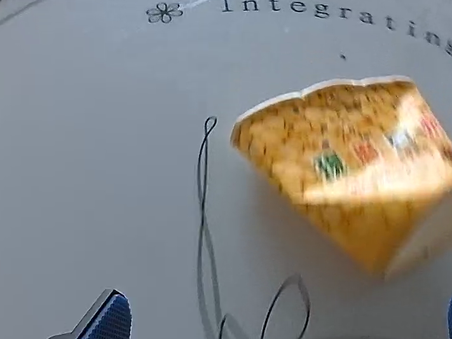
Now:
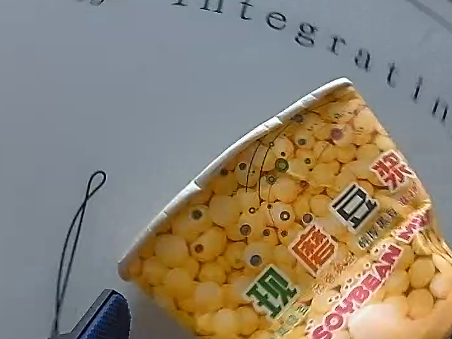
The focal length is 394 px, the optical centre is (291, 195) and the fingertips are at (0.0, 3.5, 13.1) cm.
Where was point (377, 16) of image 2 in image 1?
out of view
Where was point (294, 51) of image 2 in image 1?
[318, 24]
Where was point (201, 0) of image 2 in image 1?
[241, 5]
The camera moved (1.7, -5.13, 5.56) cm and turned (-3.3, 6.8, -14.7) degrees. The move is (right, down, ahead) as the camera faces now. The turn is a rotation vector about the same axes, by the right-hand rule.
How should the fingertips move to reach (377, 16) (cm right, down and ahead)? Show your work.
In image 1: out of view, so can't triangulate
Estimated depth ≈ 19.7 cm
Right of the camera ≈ 4.7 cm
Down from the camera ≈ -9.9 cm
Offset = (right, down, depth) - fingertips = (4.7, -9.9, 19.7) - (0.0, 3.5, 13.1) = (4.7, -13.4, 6.6) cm
Would the fingertips close on that exact spot? no
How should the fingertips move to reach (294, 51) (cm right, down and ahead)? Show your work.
In image 1: (318, 24)
Lens distortion: too large to triangulate
Estimated depth ≈ 16.8 cm
Right of the camera ≈ 0.1 cm
Down from the camera ≈ -6.4 cm
Offset = (right, down, depth) - fingertips = (0.1, -6.4, 16.8) - (0.0, 3.5, 13.1) = (0.1, -9.9, 3.7) cm
Would the fingertips close on that exact spot? no
